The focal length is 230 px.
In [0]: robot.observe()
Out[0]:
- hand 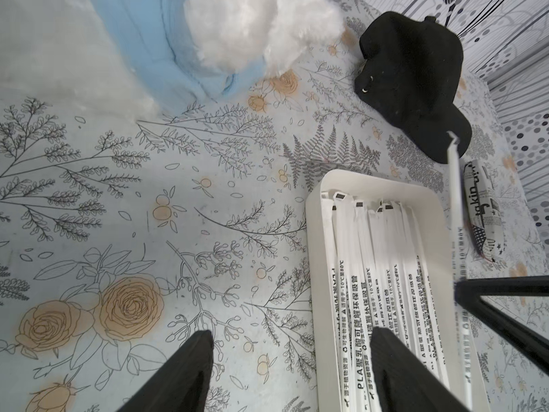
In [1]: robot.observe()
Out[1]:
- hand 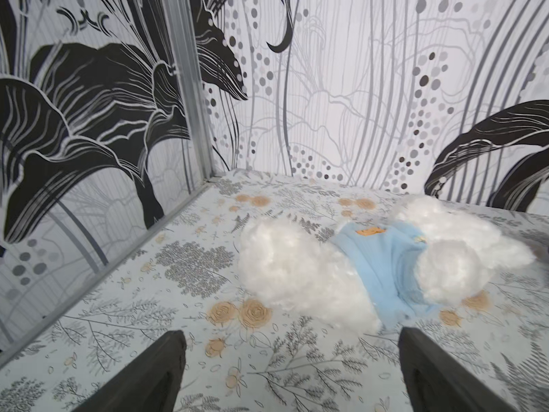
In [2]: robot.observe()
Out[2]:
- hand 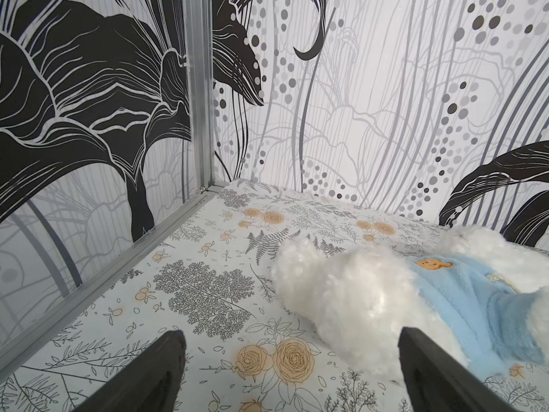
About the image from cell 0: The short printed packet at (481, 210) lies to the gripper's right.
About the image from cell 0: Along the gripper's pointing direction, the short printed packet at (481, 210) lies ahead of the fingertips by 26.2 cm.
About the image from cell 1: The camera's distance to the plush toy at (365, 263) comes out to 22.7 cm.
